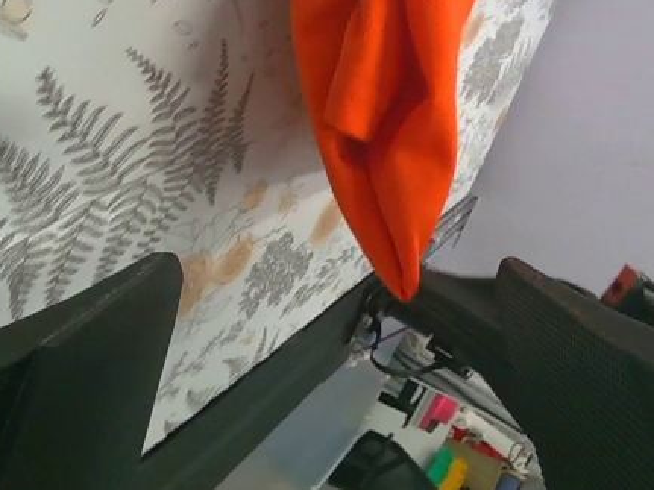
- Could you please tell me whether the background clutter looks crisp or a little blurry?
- The background clutter looks a little blurry.
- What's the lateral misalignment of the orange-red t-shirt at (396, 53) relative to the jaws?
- The off-center distance of the orange-red t-shirt at (396, 53) from the gripper centerline is 1.9 centimetres right.
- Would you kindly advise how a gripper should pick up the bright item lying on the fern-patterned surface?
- Please pinch a fold of it gently and lift slowly, since it is soft and may droop or slip.
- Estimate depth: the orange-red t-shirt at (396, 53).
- The distance between the lens and the orange-red t-shirt at (396, 53) is 18.7 centimetres.
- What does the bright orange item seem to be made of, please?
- It seems to be made of soft, thin fabric.
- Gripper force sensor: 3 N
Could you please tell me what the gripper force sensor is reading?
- It reads 3 N.
